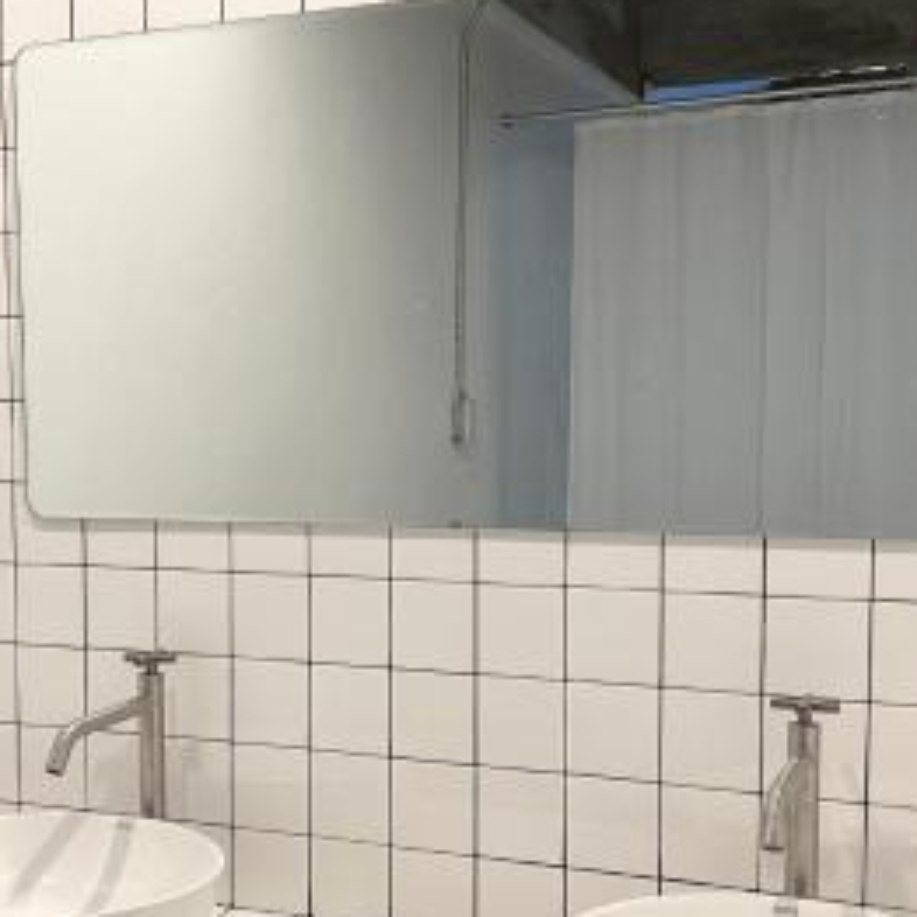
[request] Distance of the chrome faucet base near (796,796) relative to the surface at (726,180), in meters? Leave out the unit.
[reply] 0.64
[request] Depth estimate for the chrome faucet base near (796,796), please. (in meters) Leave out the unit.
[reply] 1.90
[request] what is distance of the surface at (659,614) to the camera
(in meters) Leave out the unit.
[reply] 2.03
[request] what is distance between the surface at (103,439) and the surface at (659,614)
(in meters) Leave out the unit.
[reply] 0.71
